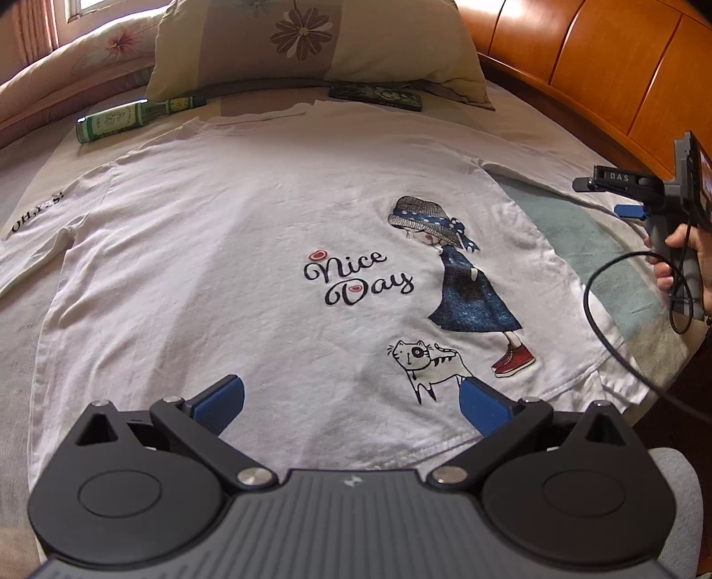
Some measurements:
**Question:** Please report the distance between the lens and point column 155, row 294.
(a) 6.2cm
(b) 21.5cm
(c) 11.6cm
(d) 40.0cm
**Answer:** b

**Question:** Estimate depth: point column 181, row 49.
(a) 79.4cm
(b) 39.8cm
**Answer:** b

**Question:** I'd like the distance from the camera to point column 471, row 154.
(a) 68.7cm
(b) 38.4cm
**Answer:** b

**Question:** What is the distance between the camera and point column 163, row 297?
(a) 5.5cm
(b) 10.8cm
(c) 21.3cm
**Answer:** c

